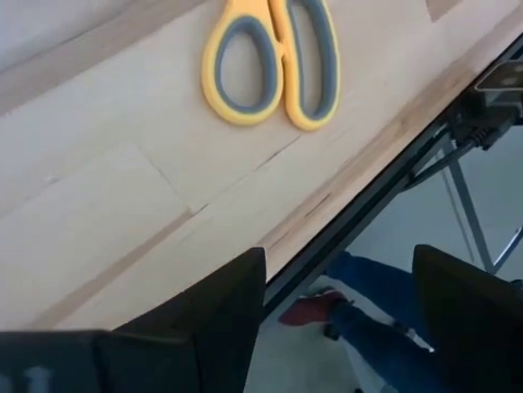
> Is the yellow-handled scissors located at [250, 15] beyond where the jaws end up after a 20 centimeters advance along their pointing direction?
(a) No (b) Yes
a
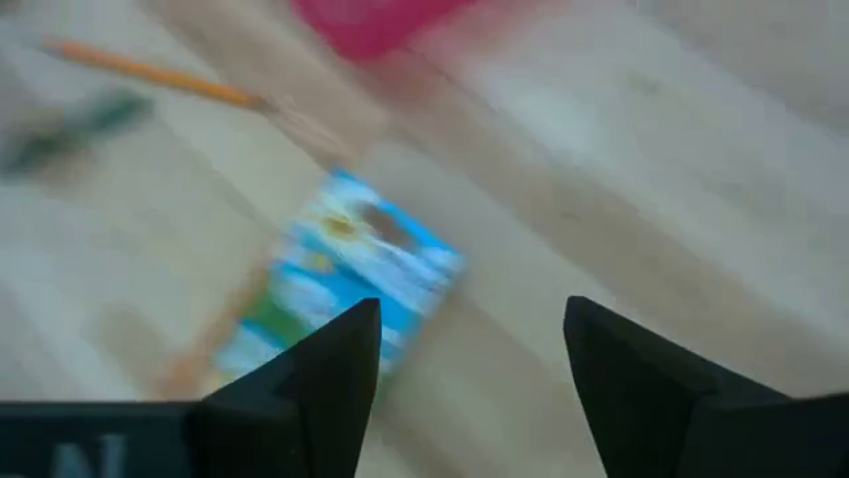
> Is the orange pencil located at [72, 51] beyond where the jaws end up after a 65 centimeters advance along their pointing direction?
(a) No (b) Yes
a
